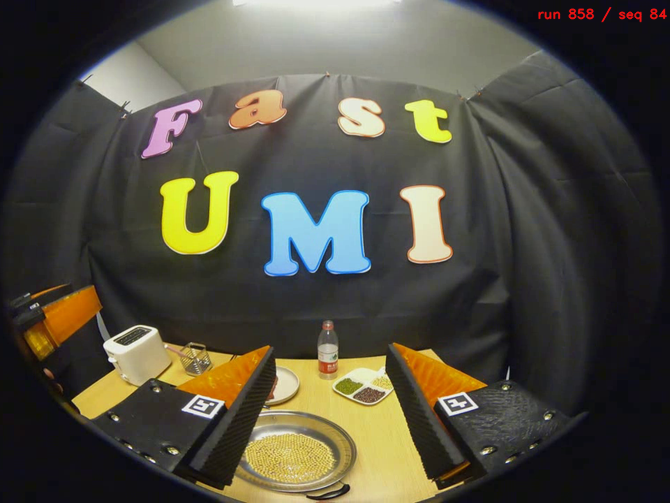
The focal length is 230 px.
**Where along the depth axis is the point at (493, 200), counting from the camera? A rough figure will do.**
about 710 mm

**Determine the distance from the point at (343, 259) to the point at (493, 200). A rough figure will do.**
about 658 mm

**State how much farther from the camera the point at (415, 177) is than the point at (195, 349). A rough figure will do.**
about 156 mm

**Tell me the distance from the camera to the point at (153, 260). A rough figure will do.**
about 642 mm

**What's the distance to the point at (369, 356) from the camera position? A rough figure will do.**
about 733 mm

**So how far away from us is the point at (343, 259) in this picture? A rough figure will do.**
about 734 mm

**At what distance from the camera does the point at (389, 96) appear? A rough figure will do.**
about 769 mm

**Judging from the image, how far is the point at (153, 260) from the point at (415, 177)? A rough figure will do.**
about 1049 mm

